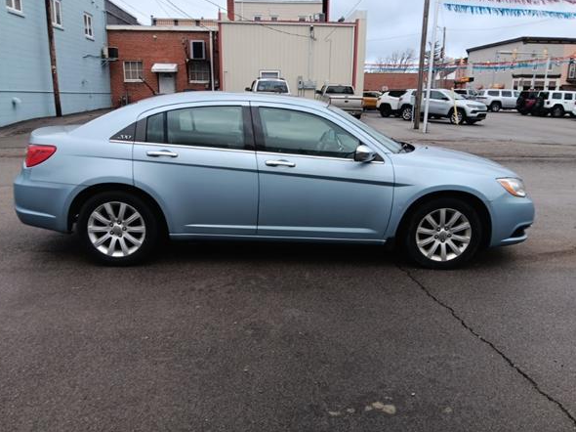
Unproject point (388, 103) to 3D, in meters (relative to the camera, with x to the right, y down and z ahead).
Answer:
(5.95, -6.71, 31.06)

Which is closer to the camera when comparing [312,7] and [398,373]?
[398,373]

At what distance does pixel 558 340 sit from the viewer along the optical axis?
3664 mm

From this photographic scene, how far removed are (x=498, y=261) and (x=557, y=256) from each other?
2.40 ft

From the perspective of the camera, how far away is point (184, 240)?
16.5 feet

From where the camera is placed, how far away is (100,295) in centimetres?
429

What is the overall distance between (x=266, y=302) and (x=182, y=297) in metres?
0.70

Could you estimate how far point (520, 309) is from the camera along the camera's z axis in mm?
4204

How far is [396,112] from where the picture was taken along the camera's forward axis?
30990mm

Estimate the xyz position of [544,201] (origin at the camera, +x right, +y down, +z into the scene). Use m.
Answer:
(4.13, -0.23, 8.45)

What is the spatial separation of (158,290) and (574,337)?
3.21 m

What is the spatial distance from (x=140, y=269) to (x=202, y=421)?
2483 mm

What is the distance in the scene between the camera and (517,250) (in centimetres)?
579

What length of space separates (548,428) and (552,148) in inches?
612

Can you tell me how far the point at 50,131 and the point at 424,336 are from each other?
13.2 feet

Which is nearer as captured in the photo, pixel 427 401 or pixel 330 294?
pixel 427 401

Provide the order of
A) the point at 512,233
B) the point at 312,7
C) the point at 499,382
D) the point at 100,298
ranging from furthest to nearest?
1. the point at 312,7
2. the point at 512,233
3. the point at 100,298
4. the point at 499,382

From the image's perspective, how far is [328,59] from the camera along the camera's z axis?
101ft

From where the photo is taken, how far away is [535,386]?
10.1 feet

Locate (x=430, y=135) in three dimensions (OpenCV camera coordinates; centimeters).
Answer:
(530, -301, 1952)

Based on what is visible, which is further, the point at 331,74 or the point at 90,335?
the point at 331,74

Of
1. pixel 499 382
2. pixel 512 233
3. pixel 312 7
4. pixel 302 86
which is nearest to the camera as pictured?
pixel 499 382

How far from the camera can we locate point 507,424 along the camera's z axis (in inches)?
108
